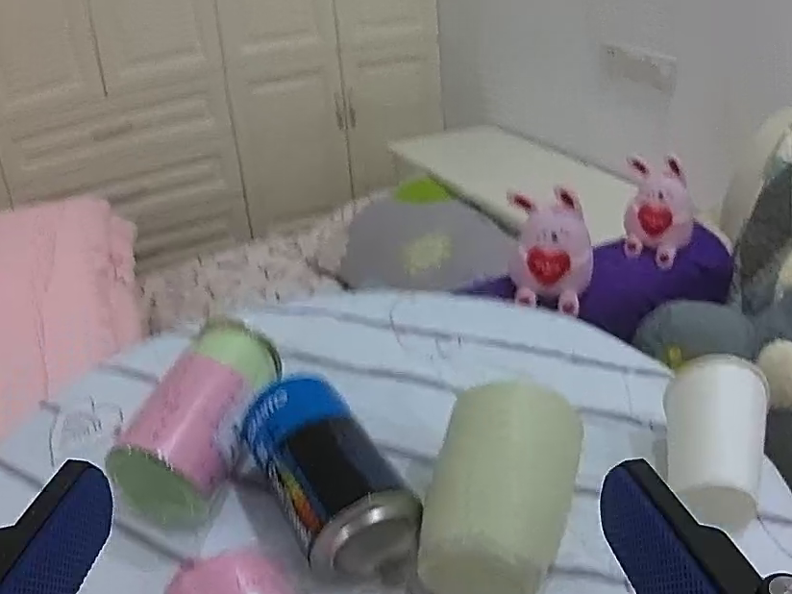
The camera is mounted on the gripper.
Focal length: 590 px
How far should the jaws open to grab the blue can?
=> 5.7 cm
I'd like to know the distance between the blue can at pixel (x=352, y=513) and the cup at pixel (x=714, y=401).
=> 20.8 cm
